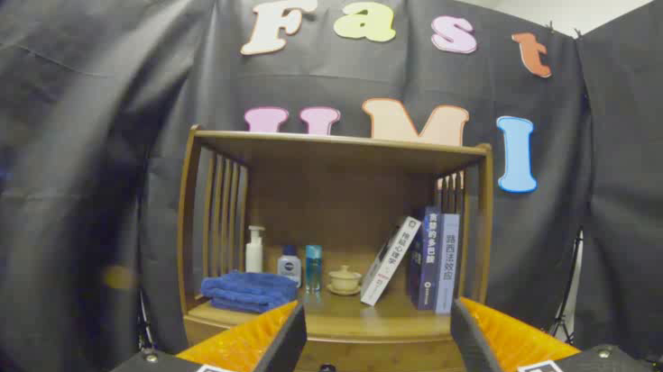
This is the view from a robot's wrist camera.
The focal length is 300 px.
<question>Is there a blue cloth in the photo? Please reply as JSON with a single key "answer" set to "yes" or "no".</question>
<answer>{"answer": "yes"}</answer>
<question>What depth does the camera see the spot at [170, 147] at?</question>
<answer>It's roughly 86.9 cm from the lens.</answer>
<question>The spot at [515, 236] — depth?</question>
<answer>83.0 cm or so.</answer>
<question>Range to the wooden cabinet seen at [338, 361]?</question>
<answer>Estimated at 42.1 cm.</answer>
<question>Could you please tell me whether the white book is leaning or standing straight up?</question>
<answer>The white book is leaning to one side.</answer>
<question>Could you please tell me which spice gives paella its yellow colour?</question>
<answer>Saffron</answer>
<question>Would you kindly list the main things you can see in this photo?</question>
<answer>I can see a wooden shelf unit holding a blue cloth, some bottles, a small lidded cup and several books, with colourful letters on a dark curtain behind it and orange and black gripper fingers in front.</answer>
